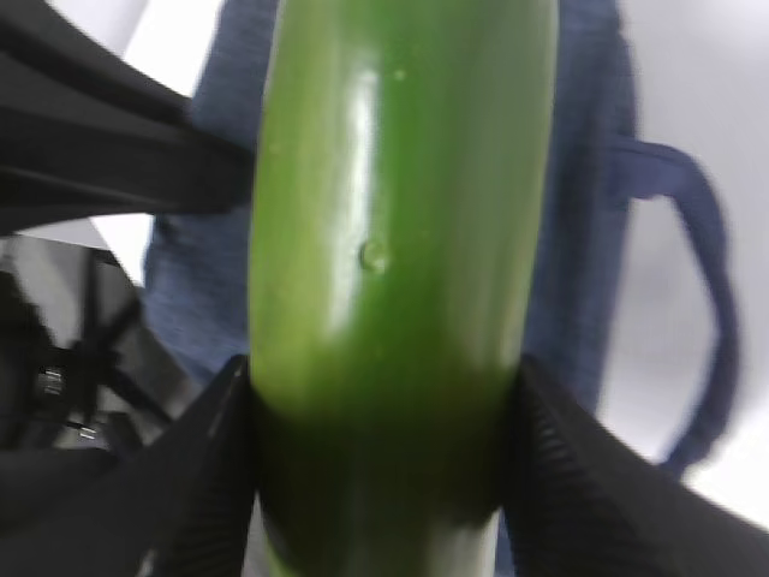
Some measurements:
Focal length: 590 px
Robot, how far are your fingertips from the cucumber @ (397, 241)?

I estimate 4.7 centimetres.

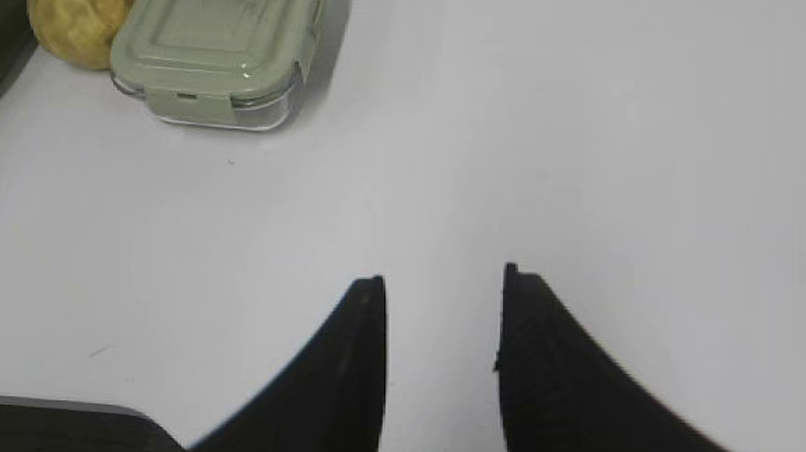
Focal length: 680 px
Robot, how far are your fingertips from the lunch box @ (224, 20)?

I estimate 31.0 centimetres.

